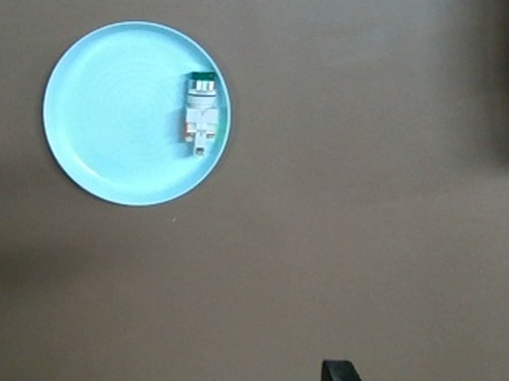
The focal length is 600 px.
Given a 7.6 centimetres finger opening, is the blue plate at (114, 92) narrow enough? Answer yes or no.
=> no
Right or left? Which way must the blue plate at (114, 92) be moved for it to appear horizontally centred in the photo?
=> right
